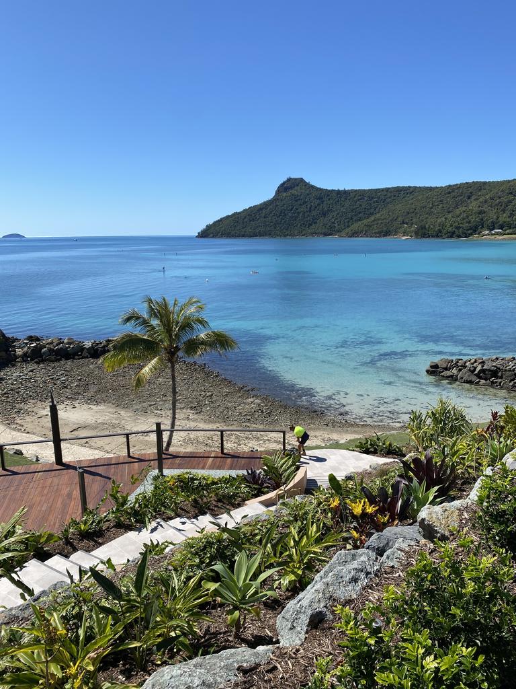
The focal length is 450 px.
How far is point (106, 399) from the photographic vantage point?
25.1 meters

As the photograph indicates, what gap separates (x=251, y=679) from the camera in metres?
2.87

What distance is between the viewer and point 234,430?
42.9ft

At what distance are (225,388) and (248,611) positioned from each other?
2248 centimetres

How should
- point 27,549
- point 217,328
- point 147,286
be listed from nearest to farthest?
point 27,549 → point 217,328 → point 147,286

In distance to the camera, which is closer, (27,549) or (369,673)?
(369,673)

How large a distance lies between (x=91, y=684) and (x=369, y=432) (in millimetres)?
17765

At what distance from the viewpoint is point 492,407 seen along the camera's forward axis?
72.9 feet

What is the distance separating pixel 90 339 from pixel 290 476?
32.8 meters

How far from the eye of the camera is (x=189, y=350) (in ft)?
51.2

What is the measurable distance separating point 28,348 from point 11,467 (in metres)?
23.8

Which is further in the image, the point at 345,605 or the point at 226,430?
the point at 226,430

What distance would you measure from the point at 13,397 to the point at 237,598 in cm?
2472

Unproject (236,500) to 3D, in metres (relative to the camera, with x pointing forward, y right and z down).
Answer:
(8.91, -0.42, 3.07)

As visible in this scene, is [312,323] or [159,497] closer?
[159,497]

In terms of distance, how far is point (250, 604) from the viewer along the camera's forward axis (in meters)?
3.88

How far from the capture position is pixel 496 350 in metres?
32.9

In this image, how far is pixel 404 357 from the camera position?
31781 millimetres

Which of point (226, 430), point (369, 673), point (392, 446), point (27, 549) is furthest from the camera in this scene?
point (392, 446)

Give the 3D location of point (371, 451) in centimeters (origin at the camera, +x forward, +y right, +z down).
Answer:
(1430, 359, 338)

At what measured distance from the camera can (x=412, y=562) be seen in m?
3.74

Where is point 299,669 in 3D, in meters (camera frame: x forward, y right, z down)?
(2.91, 0.27, 2.09)

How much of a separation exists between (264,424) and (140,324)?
8208 mm
